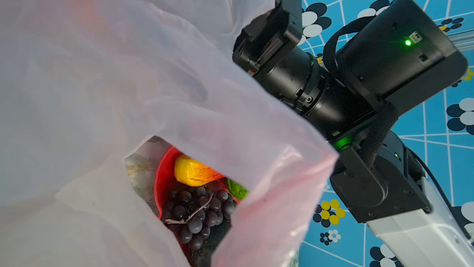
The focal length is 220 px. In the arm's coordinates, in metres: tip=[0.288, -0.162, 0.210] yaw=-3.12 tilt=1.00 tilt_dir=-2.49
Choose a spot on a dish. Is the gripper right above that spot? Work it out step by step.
Dish: at (165, 172)
Going straight down, the gripper lands at: (208, 263)
Offset right in the image ~ 0.113 m (as if seen from straight overhead; perspective puts the point's pixel left of the landing spot)
Offset up in the image ~ 0.021 m
Image right, in the arm's axes = (cos(yaw), sin(yaw)) = (cos(-3.12), sin(-3.12)) = (-1.000, -0.022)
Image up, in the arm's axes = (-sin(yaw), cos(yaw)) = (0.022, -1.000)
Move = offset right * image right + offset up * image up = 0.113 * (-1.000, -0.022) + 0.021 * (0.022, -1.000) = (-0.113, -0.023) m
New position = tip + move = (0.288, -0.162) + (-0.113, -0.023) = (0.175, -0.185) m
Distance to move = sqrt((-0.113)**2 + (-0.023)**2) = 0.115 m
Lined up (within 0.02 m)? 0.115 >= 0.02, so no
